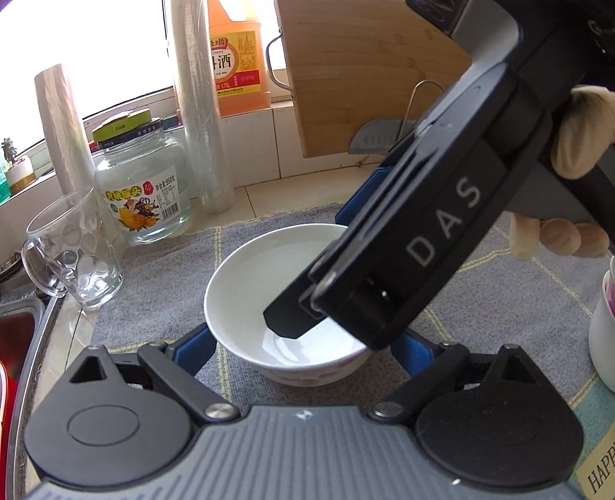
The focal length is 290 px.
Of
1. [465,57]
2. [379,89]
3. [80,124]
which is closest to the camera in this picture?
[80,124]

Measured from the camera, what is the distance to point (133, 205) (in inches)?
10.37

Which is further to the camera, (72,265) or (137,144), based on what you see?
(137,144)

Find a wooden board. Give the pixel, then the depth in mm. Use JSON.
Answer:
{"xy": [365, 77], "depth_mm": 317}

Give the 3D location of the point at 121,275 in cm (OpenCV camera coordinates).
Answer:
(-18.7, 1.8, 25.0)

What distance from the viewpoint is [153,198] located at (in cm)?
27.1

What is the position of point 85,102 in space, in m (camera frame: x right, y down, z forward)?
(-0.412, -0.294, 0.360)

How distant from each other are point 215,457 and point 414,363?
95mm

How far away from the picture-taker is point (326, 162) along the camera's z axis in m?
0.432

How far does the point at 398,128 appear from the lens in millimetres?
343

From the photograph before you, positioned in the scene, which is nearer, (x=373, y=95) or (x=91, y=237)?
(x=91, y=237)

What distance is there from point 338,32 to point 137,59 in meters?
0.366

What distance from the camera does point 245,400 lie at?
0.151m

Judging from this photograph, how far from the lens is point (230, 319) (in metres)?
0.157

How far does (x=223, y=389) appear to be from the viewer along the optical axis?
0.516 ft

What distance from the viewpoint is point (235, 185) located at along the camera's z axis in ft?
1.341

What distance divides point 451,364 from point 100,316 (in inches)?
10.51

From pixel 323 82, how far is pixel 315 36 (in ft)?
0.225
